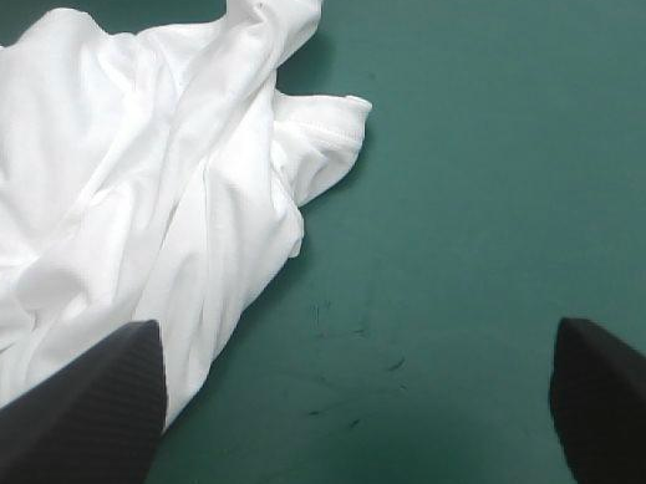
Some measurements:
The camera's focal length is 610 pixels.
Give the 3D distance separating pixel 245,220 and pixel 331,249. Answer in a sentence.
I get 0.050 m.
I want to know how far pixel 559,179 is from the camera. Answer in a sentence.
Pixel 559,179 sits about 0.312 m away.
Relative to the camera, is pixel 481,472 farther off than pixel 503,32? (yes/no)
No.
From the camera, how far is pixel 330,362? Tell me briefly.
Looks like 0.297 m.
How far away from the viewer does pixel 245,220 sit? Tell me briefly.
About 0.287 m.
